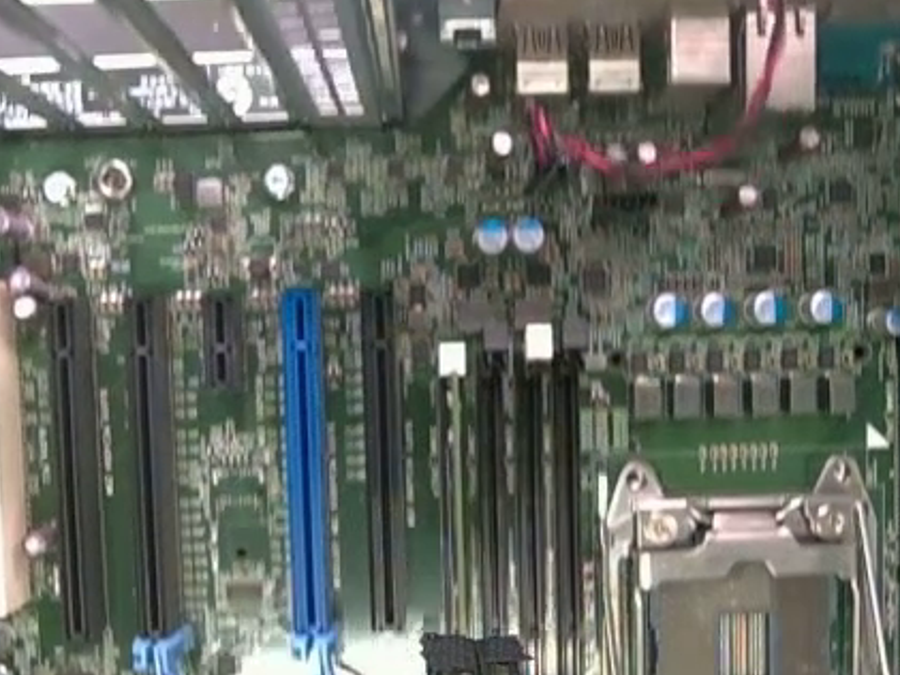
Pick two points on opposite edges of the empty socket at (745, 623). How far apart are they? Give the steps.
True span ~ 7.3 cm
Edge pixels: (619, 627), (879, 619)
Span in pixels = sqrt((879 - 619)**2 + (627 - 619)**2) = 260 px
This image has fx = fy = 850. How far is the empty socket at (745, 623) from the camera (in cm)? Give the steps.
Distance = focal length * true span / span in pixels = 850 * 7.3 / 260 = 23.9 cm
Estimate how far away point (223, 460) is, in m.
0.227
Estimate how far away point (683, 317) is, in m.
0.225
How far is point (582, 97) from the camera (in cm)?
22.0
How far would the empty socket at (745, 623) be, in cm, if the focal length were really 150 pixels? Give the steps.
Distance = focal length * true span / span in pixels = 150 * 7.3 / 260 = 4.2 cm
